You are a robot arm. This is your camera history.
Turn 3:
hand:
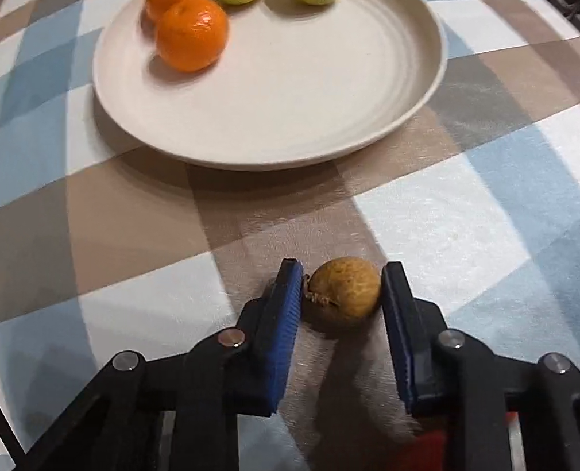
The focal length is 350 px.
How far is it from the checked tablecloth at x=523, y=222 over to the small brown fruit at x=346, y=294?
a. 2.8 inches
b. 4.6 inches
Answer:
b
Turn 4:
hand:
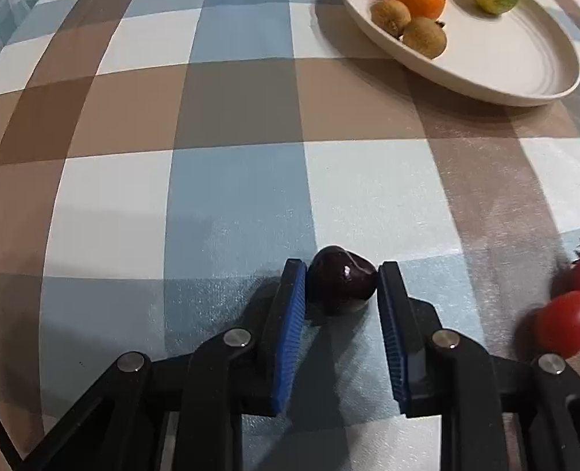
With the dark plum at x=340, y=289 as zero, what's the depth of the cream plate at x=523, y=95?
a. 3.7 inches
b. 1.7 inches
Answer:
b
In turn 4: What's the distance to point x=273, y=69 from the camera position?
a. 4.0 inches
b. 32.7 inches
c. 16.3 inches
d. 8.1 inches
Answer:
d
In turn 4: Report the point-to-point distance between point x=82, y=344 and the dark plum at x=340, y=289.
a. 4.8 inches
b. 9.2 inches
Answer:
a
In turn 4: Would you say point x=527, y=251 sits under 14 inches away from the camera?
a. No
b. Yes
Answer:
b
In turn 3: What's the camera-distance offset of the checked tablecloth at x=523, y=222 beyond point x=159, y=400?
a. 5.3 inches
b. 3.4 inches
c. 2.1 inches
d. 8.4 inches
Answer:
b
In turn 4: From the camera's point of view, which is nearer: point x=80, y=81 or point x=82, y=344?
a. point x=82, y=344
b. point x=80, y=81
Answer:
a
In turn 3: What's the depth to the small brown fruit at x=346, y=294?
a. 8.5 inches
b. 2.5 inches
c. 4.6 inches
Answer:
c
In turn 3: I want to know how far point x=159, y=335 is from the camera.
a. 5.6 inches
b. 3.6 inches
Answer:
a
